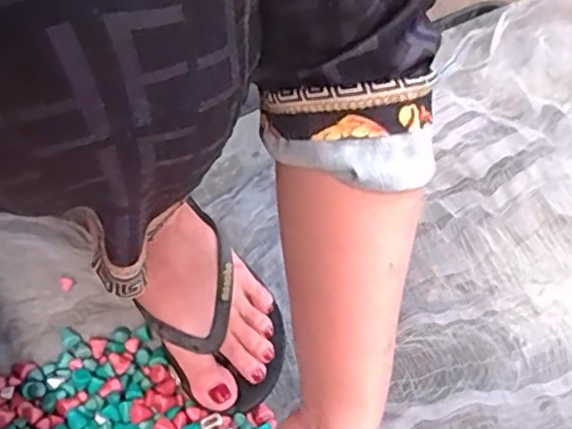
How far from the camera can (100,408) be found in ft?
1.503

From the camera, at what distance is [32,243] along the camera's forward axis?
506mm

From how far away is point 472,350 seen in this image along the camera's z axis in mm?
480

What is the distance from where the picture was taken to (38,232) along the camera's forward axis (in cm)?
50.7

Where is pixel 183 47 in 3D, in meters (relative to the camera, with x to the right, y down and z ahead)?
(-0.031, -0.048, 0.197)

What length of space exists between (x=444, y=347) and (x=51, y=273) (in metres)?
0.317

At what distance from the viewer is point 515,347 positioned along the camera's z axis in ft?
1.602

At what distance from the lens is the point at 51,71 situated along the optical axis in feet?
0.563

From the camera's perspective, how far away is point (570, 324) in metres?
0.496

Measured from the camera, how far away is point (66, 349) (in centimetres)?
47.8

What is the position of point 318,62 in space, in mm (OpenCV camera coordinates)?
(13, -64, 290)

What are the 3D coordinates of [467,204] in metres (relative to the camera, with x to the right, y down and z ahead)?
(0.147, -0.005, 0.529)

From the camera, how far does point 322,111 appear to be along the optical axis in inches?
12.53
